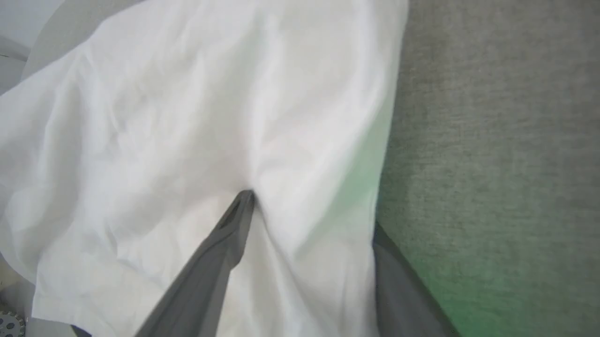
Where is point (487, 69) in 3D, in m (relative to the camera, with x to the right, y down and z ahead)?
(0.059, -0.031, 0.069)

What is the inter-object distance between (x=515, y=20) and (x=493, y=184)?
0.05 m

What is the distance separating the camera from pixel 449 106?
0.07 metres

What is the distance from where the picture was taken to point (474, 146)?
7.0 cm

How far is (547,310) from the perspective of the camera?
6.0 centimetres

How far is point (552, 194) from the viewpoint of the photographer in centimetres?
6.1

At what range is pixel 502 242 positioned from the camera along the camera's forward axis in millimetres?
67

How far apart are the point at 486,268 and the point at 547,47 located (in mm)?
69

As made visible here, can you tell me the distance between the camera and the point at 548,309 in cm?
6.0

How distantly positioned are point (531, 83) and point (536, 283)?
5.8 centimetres

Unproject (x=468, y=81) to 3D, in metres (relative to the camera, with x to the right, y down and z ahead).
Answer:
(0.054, -0.028, 0.071)

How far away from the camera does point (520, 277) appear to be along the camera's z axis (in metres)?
0.06

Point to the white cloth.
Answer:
(164, 117)

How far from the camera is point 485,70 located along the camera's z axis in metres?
0.07
